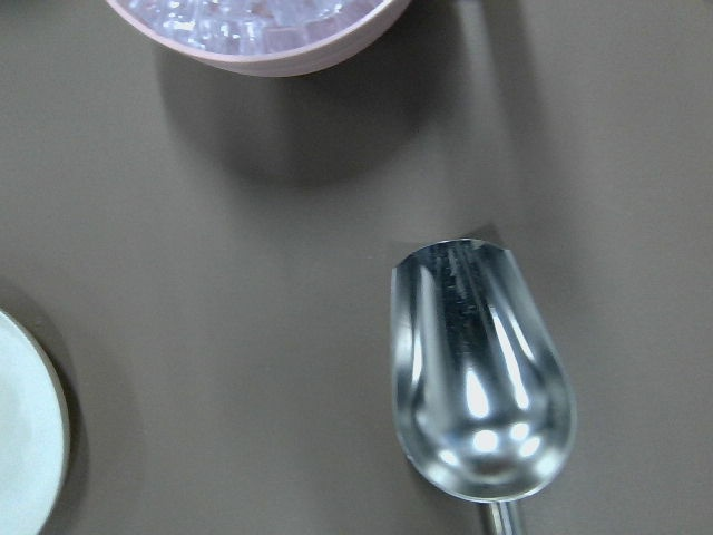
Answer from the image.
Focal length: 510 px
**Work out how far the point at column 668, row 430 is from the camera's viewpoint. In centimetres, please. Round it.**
Approximately 31 centimetres.

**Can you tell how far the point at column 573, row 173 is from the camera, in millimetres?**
322 millimetres.

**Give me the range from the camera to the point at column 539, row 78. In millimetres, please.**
Looks like 325 millimetres.

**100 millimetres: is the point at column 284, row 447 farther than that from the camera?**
yes

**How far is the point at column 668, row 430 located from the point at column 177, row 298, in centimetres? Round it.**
Looks like 33 centimetres.

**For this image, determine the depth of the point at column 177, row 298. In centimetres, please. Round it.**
35 centimetres or so.

